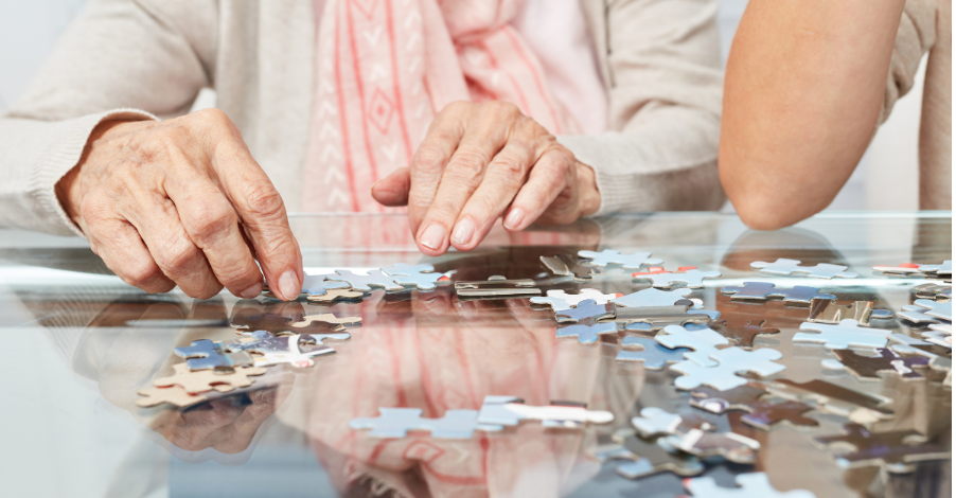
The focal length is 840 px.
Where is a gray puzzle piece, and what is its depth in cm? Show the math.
Pixel: (418, 423)
Endpoints: (349, 422), (502, 427)
Apparent span = √((502 - 349)² + (427 - 422)²) = 153 px
Real span ≈ 5.4 cm
Depth = focal length × real span / apparent span = 840 × 5.4 / 153 = 29.6 cm
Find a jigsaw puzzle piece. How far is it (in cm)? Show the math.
Pixel: (538, 413)
Endpoints: (481, 410), (613, 418)
Apparent span = √((613 - 481)² + (418 - 410)²) = 132 px
Real span ≈ 4.7 cm
Depth = focal length × real span / apparent span = 840 × 4.7 / 132 = 29.9 cm
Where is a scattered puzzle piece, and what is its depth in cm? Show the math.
Pixel: (884, 448)
Endpoints: (816, 440), (949, 455)
Apparent span = √((949 - 816)² + (455 - 440)²) = 134 px
Real span ≈ 4.3 cm
Depth = focal length × real span / apparent span = 840 × 4.3 / 134 = 27.0 cm
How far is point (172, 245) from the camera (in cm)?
43.7
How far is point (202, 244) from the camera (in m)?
0.44
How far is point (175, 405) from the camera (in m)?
0.32
